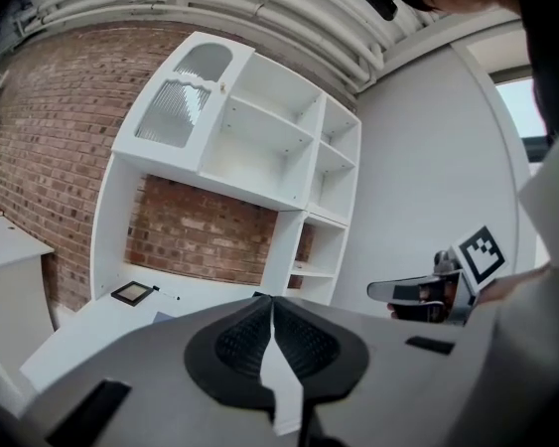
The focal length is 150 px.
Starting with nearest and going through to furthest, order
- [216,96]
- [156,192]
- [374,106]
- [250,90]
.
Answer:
[216,96], [156,192], [250,90], [374,106]

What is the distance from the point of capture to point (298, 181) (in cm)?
66.3

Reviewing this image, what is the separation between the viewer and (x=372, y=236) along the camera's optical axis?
0.919m

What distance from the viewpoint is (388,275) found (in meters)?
0.754

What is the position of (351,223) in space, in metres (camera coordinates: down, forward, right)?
(0.004, 1.101, 0.560)

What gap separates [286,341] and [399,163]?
3.901 feet

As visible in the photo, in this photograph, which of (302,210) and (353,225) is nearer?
(302,210)

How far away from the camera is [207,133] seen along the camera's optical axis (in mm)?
410

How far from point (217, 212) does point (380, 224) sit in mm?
1000

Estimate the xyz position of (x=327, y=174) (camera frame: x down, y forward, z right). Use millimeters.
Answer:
(-322, 938, 314)

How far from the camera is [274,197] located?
0.549 metres

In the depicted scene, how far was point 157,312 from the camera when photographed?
1.354 ft

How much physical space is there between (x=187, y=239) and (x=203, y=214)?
0.523 ft

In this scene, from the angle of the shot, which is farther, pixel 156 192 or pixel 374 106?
pixel 374 106

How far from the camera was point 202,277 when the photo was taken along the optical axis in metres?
0.734

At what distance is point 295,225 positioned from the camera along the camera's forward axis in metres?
0.632

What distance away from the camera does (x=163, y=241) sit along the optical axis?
0.642 metres

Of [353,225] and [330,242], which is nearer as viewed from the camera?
[330,242]

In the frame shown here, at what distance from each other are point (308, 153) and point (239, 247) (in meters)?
0.605

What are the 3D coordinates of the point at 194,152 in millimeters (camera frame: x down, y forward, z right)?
(-222, 400, -264)

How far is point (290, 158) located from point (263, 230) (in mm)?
441

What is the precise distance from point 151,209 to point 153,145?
1.329 feet

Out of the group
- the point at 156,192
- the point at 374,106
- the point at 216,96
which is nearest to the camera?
the point at 216,96
